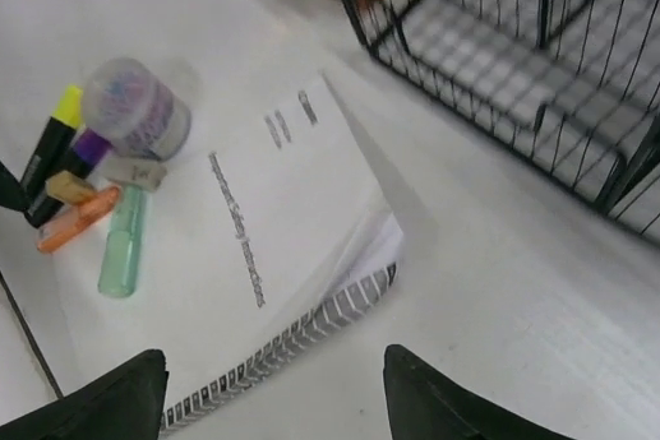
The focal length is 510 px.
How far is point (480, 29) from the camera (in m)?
0.31
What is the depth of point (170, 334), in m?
0.36
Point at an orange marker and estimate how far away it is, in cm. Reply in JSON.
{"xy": [58, 231], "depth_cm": 40.5}
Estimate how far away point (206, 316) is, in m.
0.35
